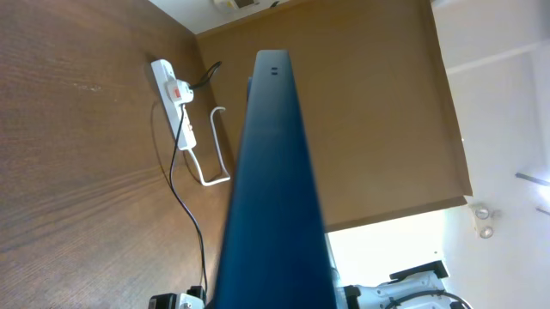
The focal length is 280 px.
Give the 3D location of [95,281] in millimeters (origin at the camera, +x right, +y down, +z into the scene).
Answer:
(-211, 149, 323)

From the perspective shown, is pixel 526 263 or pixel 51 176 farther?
pixel 526 263

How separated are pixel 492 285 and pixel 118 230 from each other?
370.3 centimetres

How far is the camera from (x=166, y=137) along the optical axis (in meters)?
0.588

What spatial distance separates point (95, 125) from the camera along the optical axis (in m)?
0.393

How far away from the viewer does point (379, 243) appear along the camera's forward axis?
9.525 ft

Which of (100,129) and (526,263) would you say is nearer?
(100,129)

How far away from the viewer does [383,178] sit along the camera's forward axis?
40.30 inches

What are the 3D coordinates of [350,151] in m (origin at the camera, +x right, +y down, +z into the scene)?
(0.273, -0.013, 1.022)

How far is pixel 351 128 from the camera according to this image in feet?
3.318

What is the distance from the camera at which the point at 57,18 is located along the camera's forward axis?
378 mm

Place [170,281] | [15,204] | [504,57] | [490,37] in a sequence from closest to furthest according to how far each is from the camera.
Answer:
[15,204], [170,281], [490,37], [504,57]

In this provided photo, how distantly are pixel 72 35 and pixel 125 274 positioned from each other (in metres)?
0.345

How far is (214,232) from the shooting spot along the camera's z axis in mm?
693

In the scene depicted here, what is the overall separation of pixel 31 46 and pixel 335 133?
0.860 metres

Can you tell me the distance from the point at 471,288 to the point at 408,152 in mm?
2818

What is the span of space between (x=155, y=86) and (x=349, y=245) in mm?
2782

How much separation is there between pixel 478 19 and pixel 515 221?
80.53 inches

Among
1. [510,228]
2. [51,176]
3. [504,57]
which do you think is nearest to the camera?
[51,176]

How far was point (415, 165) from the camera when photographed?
1006 mm

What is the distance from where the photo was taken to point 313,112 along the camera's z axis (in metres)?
1.017

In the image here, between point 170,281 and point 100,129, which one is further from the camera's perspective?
point 170,281

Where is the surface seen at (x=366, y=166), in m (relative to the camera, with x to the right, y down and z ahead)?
(0.334, 0.041, 1.024)
